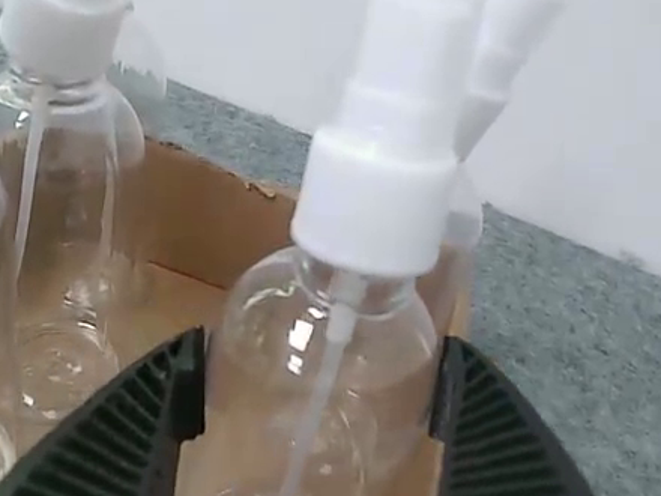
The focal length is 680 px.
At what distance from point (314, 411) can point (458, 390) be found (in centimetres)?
2.6

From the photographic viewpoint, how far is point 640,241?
1.103ft

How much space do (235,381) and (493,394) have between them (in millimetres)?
43

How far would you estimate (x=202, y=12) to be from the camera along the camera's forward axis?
1.176 ft

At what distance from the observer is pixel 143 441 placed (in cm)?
9.8

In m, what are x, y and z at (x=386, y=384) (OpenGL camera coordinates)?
(0.010, -0.024, -0.123)

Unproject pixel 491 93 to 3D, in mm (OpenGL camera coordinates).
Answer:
(78, 74, -328)

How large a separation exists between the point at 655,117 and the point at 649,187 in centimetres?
3.3

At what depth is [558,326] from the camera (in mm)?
275

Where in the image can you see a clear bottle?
(307, 335)

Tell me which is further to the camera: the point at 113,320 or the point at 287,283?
the point at 113,320

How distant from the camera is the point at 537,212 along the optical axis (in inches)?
13.58

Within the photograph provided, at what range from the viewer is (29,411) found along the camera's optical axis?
0.631ft

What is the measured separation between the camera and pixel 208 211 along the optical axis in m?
0.235

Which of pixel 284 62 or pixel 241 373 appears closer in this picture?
pixel 241 373

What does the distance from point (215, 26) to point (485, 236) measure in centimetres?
18.1

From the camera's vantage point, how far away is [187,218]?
9.42 inches

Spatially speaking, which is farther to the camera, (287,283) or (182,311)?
(182,311)
